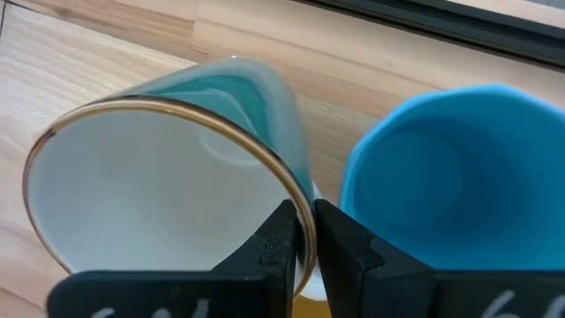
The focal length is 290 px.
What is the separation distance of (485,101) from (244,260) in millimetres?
100

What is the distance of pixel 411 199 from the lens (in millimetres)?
181

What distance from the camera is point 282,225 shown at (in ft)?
0.27

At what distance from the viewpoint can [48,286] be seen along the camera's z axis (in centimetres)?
32.4

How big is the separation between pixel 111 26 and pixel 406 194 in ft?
1.01

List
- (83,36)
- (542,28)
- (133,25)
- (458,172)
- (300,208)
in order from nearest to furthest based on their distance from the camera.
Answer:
(300,208) → (458,172) → (542,28) → (83,36) → (133,25)

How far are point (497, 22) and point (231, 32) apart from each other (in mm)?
206

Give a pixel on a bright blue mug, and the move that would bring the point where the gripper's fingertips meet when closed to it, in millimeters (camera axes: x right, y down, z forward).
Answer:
(442, 177), offset (89, -9, 65)

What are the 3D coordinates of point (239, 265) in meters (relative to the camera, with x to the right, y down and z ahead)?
(-0.008, 0.022, 0.060)

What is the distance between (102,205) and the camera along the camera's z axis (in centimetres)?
12.2

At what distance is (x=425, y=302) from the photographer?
0.04m

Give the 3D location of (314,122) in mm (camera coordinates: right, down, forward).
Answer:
(24, -27, 202)

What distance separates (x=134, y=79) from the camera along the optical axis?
227mm

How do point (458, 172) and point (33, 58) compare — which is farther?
point (33, 58)

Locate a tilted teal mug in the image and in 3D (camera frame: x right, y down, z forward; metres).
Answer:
(168, 177), at (-0.053, 0.008, 0.136)

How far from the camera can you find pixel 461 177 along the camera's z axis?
0.552 ft

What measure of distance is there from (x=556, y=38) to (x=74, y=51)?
36.5 cm

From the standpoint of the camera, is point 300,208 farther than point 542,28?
No

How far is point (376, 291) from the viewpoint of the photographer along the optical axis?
5.5 cm
